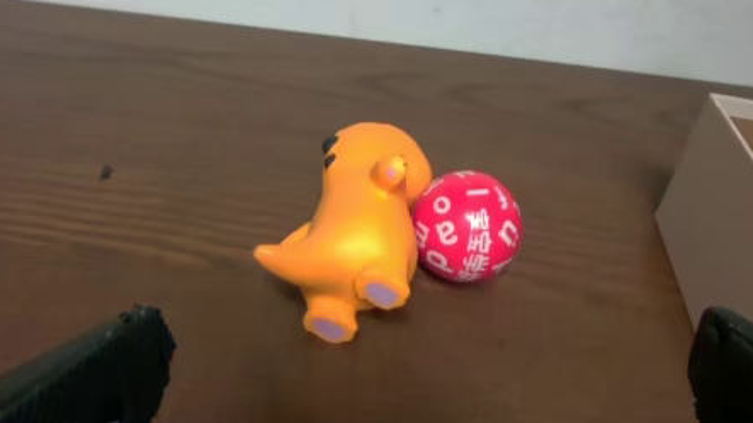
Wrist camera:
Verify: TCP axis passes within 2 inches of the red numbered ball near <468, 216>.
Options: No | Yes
No
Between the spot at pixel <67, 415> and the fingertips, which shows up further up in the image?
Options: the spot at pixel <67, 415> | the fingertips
the fingertips
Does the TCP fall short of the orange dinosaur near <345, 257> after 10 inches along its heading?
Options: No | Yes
No
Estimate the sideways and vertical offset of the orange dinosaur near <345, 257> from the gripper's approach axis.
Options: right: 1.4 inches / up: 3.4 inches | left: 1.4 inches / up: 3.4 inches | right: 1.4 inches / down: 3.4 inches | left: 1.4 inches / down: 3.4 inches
left: 1.4 inches / down: 3.4 inches
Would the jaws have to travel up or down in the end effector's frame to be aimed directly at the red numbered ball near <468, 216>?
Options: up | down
down
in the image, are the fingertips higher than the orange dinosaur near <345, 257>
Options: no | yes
no
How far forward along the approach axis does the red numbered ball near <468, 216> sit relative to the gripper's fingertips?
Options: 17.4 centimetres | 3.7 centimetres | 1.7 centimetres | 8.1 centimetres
17.4 centimetres
